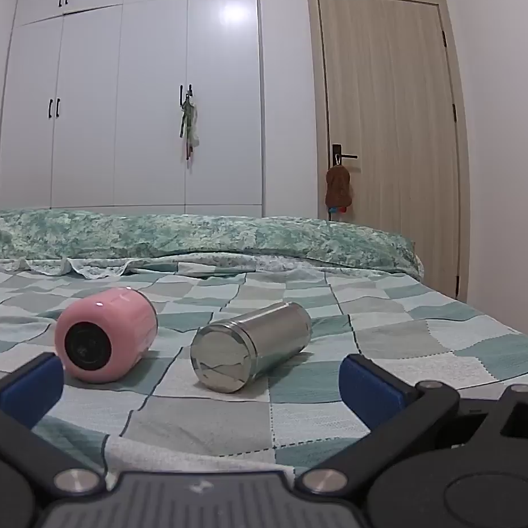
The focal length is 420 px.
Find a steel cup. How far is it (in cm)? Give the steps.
Position in the image: (250, 347)
Opposite edges: (243, 315), (261, 375)
Size in the image = √((261 - 243)² + (375 - 315)²) = 63 px
Actual size ≈ 5.7 cm
Depth = focal length × actual size / size in the image = 420 × 5.7 / 63 = 38.0 cm
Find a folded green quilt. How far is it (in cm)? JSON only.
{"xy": [157, 239], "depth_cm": 120.4}
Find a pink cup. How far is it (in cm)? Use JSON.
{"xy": [107, 334], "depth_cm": 36.1}
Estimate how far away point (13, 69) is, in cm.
250.5
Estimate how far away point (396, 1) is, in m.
2.087
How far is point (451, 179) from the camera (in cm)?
212.3
